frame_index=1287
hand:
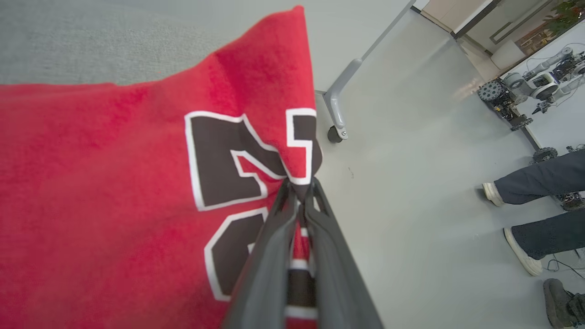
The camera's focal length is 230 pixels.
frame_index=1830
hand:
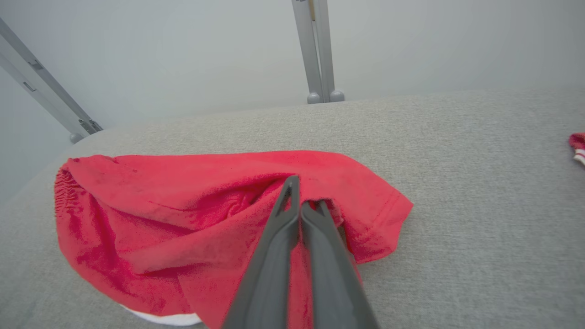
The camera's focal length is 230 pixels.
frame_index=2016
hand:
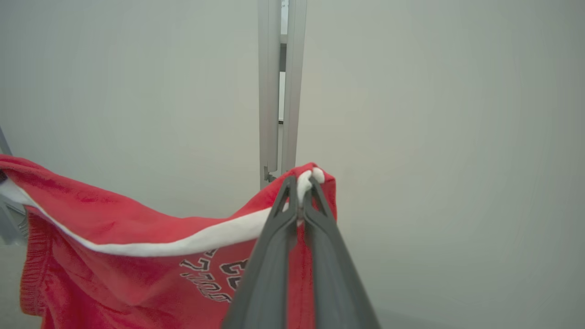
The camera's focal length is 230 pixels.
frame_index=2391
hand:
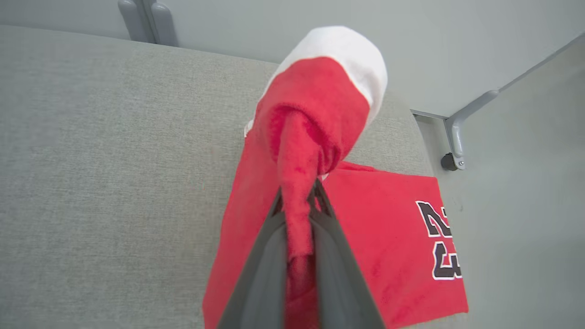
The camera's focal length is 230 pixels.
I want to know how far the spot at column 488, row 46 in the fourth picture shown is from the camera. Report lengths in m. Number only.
0.559
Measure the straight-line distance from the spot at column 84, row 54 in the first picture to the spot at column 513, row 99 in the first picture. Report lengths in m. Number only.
3.249
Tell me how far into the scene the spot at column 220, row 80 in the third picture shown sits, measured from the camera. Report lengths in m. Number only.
0.455
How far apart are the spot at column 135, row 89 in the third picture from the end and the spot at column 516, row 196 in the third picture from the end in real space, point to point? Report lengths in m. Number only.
1.019
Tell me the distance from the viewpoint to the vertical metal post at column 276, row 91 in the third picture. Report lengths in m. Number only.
0.438
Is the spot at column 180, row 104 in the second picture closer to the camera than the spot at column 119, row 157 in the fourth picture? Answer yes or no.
No.
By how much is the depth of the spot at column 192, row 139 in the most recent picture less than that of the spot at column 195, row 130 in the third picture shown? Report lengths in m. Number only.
0.269
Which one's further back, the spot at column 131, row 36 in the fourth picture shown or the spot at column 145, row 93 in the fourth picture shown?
spot at column 131, row 36 in the fourth picture shown
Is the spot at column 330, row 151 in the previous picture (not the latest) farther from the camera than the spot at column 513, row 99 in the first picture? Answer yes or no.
No.
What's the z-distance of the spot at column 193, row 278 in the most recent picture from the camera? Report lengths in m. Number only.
0.197
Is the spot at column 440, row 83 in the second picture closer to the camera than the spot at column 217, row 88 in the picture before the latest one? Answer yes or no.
No.
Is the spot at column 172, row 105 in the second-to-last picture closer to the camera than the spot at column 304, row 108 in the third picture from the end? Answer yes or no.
No.
